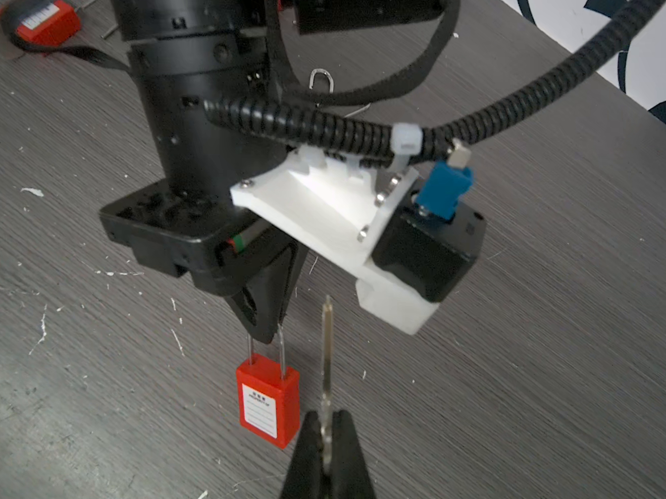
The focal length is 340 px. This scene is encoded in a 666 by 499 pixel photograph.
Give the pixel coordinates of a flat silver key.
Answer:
(326,347)

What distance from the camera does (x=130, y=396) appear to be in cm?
24.1

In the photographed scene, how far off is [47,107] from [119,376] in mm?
220

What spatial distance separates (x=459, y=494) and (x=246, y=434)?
0.562ft

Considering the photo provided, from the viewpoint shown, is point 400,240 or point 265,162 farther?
point 265,162

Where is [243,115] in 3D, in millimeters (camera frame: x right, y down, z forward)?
(-31, -43, 114)

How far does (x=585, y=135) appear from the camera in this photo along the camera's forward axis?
422 mm

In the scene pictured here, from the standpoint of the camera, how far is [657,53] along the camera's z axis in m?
0.437

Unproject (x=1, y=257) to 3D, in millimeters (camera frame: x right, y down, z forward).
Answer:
(-243, 5, 243)

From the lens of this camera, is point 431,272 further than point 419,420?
No

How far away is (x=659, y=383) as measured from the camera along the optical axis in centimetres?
34.8

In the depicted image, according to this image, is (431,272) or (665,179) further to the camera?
(665,179)

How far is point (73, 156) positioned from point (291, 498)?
31.4cm

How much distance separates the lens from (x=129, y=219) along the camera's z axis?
13.6 cm

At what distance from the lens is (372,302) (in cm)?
13.3

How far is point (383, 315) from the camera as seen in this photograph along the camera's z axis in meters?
0.135

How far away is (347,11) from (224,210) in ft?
0.274

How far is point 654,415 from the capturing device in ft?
1.107
